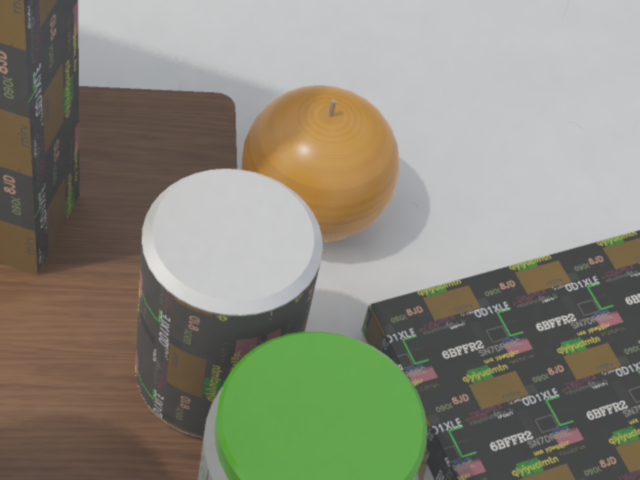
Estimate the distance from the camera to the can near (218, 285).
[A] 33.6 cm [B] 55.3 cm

B

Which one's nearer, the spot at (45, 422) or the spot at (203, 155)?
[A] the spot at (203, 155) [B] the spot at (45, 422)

B

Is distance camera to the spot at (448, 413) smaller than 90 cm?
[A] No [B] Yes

B

